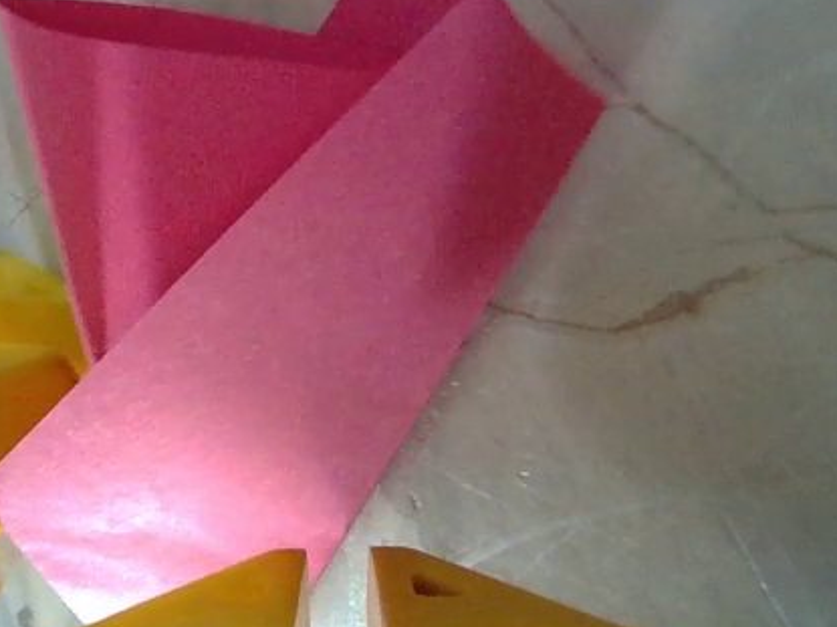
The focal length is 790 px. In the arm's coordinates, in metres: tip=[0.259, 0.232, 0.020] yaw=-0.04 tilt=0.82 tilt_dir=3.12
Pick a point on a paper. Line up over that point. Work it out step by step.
Paper: pixel (259, 386)
Going straight down, the gripper lands at: (402, 542)
Gap right in the image ≈ -0.011 m
Gap up in the image ≈ 0.024 m
Image right, in the arm's axes = (cos(yaw), sin(yaw)) = (cos(-0.04), sin(-0.04)) = (0.999, -0.040)
Image up, in the arm's axes = (-sin(yaw), cos(yaw)) = (0.040, 0.999)
Move = gap right × image right + gap up × image up = -0.011 × (0.999, -0.040) + 0.024 × (0.040, 0.999) = (-0.010, 0.024) m
Goal = tip + move = (0.259, 0.232) + (-0.010, 0.024) = (0.249, 0.256) m
Distance to move = √((-0.010)² + 0.024²) = 0.026 m
Already lined up (within 0.02 m)? 0.026 ≥ 0.02, so no
